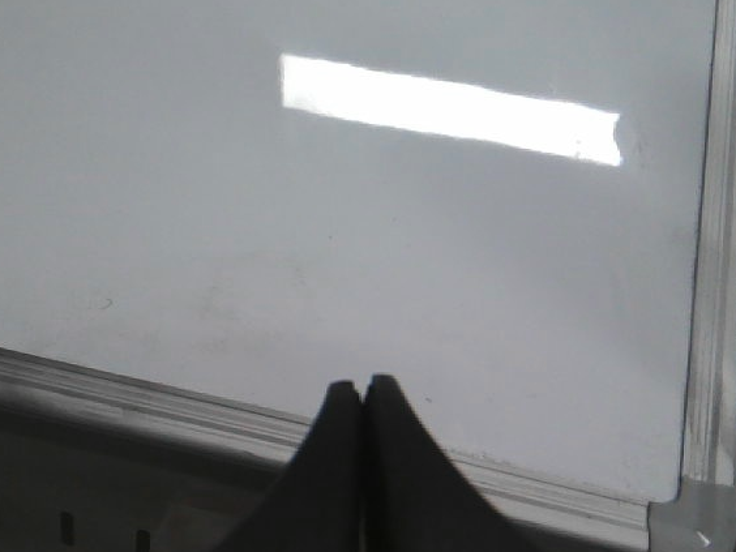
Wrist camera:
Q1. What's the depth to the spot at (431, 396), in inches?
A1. 10 inches

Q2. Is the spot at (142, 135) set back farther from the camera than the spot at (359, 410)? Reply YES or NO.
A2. YES

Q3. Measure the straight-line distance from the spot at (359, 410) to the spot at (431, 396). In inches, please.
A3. 6 inches

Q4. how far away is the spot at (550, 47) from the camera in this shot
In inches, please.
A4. 11 inches

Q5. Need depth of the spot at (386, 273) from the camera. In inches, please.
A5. 10 inches

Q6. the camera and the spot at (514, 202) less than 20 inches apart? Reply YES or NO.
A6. YES

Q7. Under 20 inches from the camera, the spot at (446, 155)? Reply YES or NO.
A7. YES

